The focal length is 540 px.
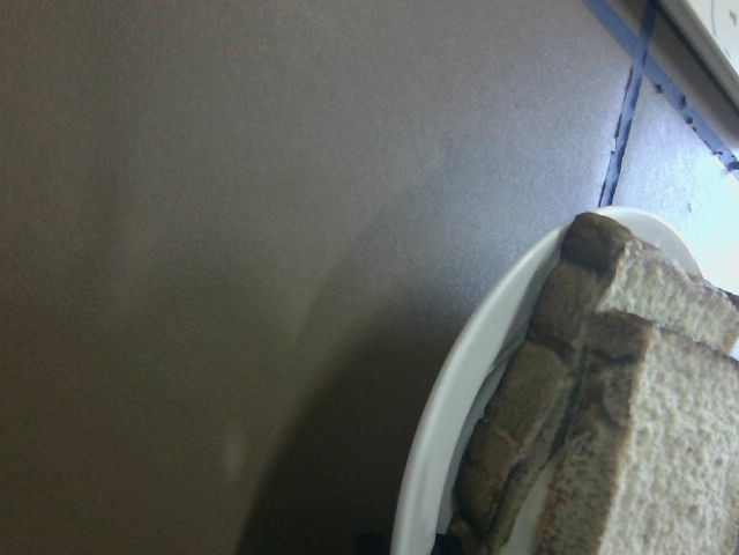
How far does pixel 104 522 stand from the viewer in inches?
4.61

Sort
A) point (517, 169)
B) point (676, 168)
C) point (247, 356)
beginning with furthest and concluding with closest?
point (676, 168), point (517, 169), point (247, 356)

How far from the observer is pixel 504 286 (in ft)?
0.481

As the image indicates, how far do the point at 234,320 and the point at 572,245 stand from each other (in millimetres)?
95

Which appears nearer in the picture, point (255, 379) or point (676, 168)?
point (255, 379)

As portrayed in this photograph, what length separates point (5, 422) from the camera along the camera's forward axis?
10.5 centimetres

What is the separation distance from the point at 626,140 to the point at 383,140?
134mm

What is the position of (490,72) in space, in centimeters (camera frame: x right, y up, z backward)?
(4.0, 6.8, -17.6)

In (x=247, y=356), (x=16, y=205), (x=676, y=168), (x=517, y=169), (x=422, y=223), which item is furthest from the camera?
(x=676, y=168)

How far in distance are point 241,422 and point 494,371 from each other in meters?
0.071

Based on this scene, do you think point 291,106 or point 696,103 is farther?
point 696,103

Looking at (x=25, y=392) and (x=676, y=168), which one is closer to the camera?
(x=25, y=392)

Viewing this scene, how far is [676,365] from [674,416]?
0.049 feet

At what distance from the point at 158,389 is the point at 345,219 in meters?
0.064

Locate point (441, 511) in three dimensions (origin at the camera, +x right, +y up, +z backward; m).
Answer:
(0.021, -0.066, -0.153)

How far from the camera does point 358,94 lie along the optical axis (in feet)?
0.480

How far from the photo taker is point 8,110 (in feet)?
0.328

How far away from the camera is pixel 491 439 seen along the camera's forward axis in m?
0.152

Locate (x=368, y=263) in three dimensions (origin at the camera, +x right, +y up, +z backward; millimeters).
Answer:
(0, 5, -154)

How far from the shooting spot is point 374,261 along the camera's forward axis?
15.5 cm

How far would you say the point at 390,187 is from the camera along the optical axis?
15.6 cm

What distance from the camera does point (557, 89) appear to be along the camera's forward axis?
7.80 inches

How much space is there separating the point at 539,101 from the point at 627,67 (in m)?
0.063
